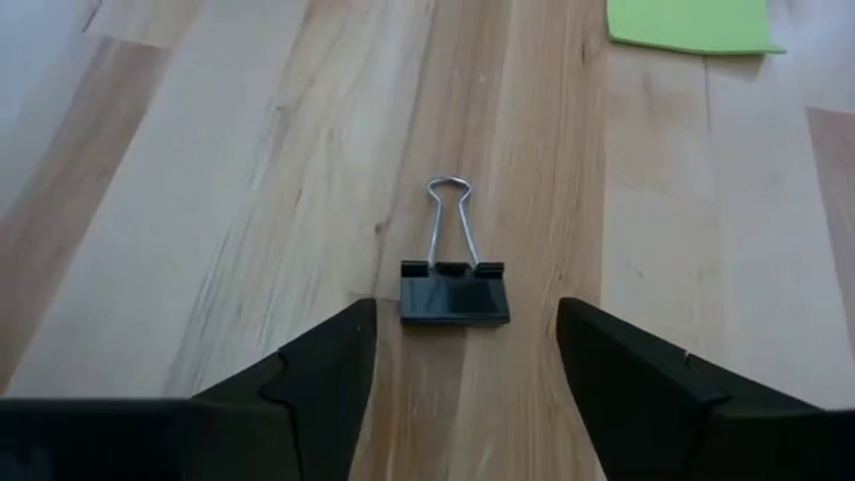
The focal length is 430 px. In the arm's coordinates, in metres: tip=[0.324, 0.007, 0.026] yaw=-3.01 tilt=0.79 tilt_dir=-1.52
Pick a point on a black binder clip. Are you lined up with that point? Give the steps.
Black binder clip: pixel (454, 294)
Where the gripper would land, going straight down: (453, 347)
Gap right in the image ≈ -0.001 m
Gap up in the image ≈ 0.014 m
Image right, in the arm's axes = (cos(yaw), sin(yaw)) = (cos(-3.01), sin(-3.01)) = (-0.991, -0.131)
Image up, in the arm's axes = (-sin(yaw), cos(yaw)) = (0.131, -0.991)
Move = gap right × image right + gap up × image up = -0.001 × (-0.991, -0.131) + 0.014 × (0.131, -0.991) = (0.003, -0.014) m
New position = tip + move = (0.324, 0.007) + (0.003, -0.014) = (0.327, -0.007) m
Length of the move = √(0.003² + (-0.014)²) = 0.014 m
Lined up (within 0.02 m)? 0.014 < 0.02, so yes
